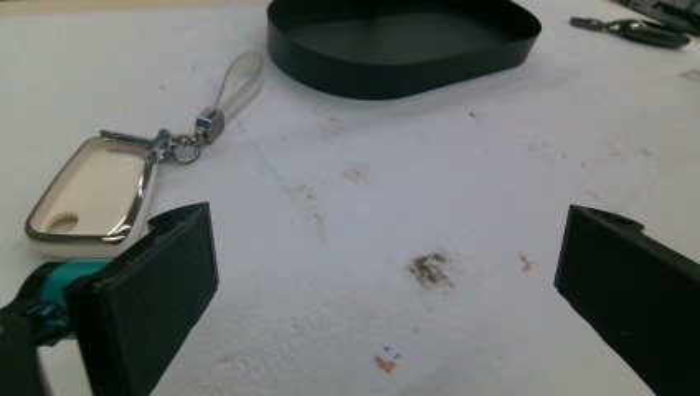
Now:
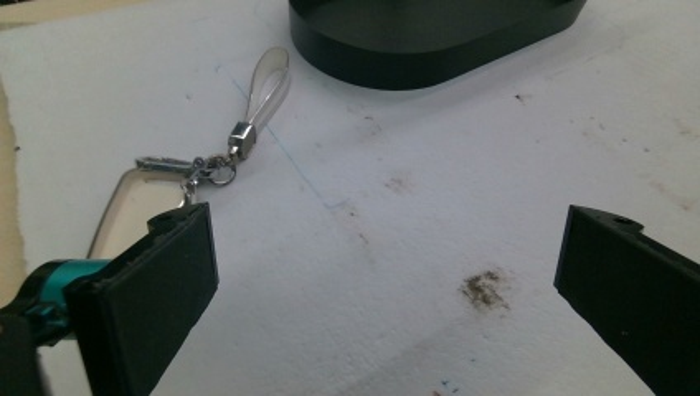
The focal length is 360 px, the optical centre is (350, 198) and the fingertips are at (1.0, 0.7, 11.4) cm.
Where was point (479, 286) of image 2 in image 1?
[426, 265]
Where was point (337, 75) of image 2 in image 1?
[307, 82]
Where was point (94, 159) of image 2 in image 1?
[57, 130]
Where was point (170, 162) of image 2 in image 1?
[135, 135]
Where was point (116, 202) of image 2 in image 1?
[73, 166]
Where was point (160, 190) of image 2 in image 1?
[122, 160]
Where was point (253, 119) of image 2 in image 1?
[222, 107]
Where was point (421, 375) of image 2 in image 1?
[364, 341]
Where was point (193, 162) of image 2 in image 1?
[158, 133]
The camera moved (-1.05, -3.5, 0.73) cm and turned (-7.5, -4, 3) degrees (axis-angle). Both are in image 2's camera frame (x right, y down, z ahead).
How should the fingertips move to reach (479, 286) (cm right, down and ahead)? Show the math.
Same point in image 1: (426, 265)
Lens distortion: small
Without the rotation = (426, 265) rotated by (7.5, 4, -3) degrees = (454, 213)
Parallax in y = 213 - 286 = -73 px
Pixels from centre = 213 - 198 = 15 px
Depth = (focal length * move down - pixels from centre * move ahead) / parallax = (360 * (-3.5) - 15 * 0.73) / (-73) = (-1260 - 10.95) / (-73) = -1270.95 / (-73) = 17.4 cm
Right of the camera = (x - centre x) * depth / focal length = (479 - 350) * 17.4 / 360 = 6.2 cm
Down from the camera = (y - centre y) * depth / focal length = (286 - 198) * 17.4 / 360 = 4.3 cm
From the fingertips = (right, down, depth) - fingertips = (6.2, 4.3, 17.4) - (1.0, 0.7, 11.4) = (5.2, 3.6, 6.0) cm
Between the fingers? no
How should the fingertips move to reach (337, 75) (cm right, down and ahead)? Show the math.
Same point in image 1: (307, 82)
Lens distortion: small
Without the rotation = (307, 82) rotated by (7.5, 4, -3) degrees = (323, 30)
Parallax in y = 30 - 75 = -45 px
Pixels from centre = 30 - 198 = -168 px
Depth = (focal length * move down - pixels from centre * move ahead) / parallax = (360 * (-3.5) - (-168) * 0.73) / (-45) = (-1260 - (-122.64)) / (-45) = -1137.36 / (-45) = 25.3 cm
Right of the camera = (x - centre x) * depth / focal length = (337 - 350) * 25.3 / 360 = -0.9 cm
Down from the camera = (y - centre y) * depth / focal length = (75 - 198) * 25.3 / 360 = -8.6 cm
From the fingertips = (right, down, depth) - fingertips = (-0.9, -8.6, 25.3) - (1.0, 0.7, 11.4) = (-1.9, -9.3, 13.9) cm
Between the fingers? no
